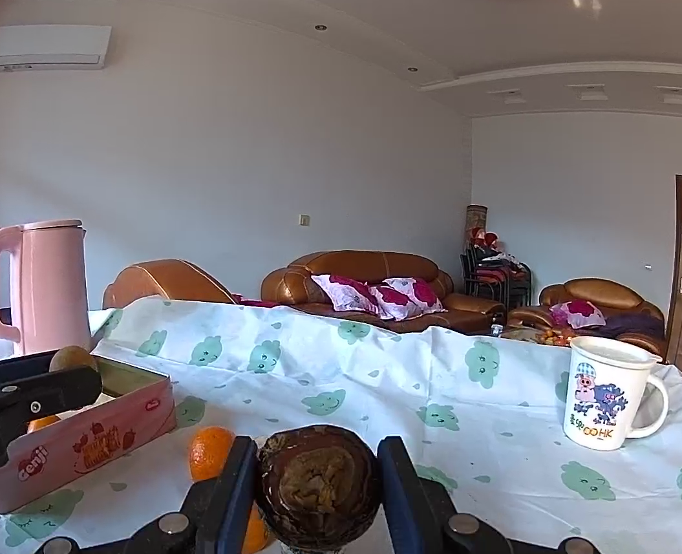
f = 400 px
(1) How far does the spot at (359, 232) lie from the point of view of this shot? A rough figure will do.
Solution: 3.6 m
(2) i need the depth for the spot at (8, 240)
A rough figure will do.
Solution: 0.4 m
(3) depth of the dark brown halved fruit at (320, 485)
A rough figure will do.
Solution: 0.1 m
